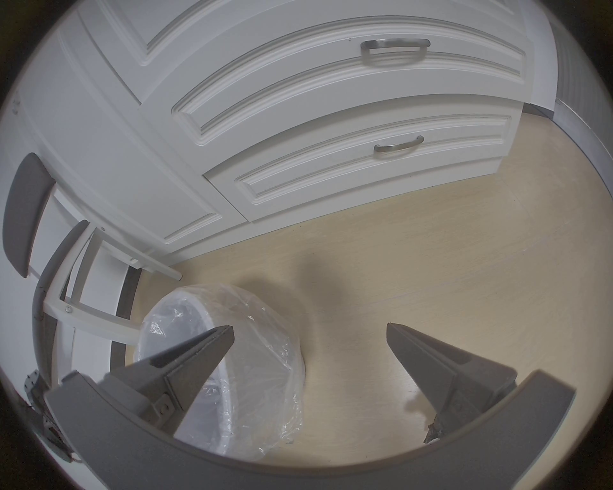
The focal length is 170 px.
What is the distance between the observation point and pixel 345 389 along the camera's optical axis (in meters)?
0.249

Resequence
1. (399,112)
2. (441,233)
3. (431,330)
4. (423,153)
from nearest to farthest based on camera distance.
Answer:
(399,112) → (431,330) → (423,153) → (441,233)

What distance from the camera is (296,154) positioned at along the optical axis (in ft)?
0.969

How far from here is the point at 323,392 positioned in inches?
10.16

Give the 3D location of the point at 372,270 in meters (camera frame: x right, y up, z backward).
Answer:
(0.144, -0.055, -0.348)

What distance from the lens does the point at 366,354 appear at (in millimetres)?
270

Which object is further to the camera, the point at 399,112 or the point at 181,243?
the point at 181,243

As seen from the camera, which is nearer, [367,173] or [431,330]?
[431,330]

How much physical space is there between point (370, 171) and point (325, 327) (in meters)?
0.348

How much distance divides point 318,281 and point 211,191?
32.8cm

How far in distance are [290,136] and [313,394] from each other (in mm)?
491

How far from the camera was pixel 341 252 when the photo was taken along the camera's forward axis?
39.6cm

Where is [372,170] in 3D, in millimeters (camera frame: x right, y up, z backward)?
(145, 163, -330)

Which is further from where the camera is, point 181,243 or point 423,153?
point 181,243

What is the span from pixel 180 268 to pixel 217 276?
0.276 metres

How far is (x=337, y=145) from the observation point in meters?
0.281

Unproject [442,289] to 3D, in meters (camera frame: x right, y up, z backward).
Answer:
(0.276, -0.088, -0.271)

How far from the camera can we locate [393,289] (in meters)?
0.312

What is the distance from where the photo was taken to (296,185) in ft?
1.180

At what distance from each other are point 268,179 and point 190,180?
17.7 cm

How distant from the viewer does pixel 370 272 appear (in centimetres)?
34.8

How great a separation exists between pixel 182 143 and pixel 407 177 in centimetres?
49.4

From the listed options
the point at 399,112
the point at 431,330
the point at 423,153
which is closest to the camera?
the point at 399,112
